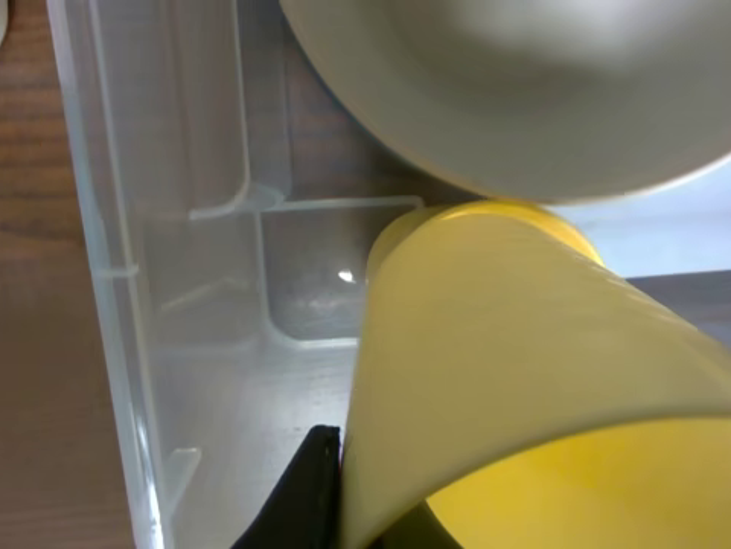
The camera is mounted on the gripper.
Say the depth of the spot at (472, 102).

about 18.9cm

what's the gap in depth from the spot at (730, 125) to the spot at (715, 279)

about 11.0cm

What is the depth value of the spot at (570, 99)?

about 18.0cm

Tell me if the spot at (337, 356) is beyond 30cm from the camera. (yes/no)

no

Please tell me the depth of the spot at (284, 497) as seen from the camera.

about 6.6cm

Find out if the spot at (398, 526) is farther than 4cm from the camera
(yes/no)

yes

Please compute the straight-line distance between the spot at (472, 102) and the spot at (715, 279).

about 15.9cm

